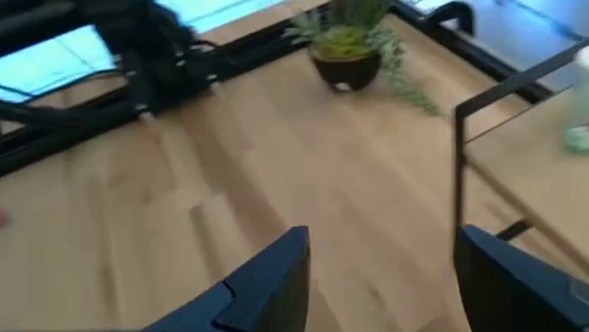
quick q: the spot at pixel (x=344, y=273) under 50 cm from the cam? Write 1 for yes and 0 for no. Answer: 1
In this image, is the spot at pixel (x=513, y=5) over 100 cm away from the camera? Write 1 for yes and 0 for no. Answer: 1
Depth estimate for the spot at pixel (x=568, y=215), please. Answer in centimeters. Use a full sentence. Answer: The z-distance from the camera to the spot at pixel (x=568, y=215) is 21.4 cm.
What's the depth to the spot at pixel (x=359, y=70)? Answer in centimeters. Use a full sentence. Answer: The spot at pixel (x=359, y=70) sits 54.3 cm from the camera.
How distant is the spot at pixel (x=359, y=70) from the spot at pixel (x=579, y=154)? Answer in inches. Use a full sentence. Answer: The real-world distance between the spot at pixel (x=579, y=154) and the spot at pixel (x=359, y=70) is approximately 13.3 in.
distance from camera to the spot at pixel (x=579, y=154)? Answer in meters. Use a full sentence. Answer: The camera is separated from the spot at pixel (x=579, y=154) by 0.238 m.
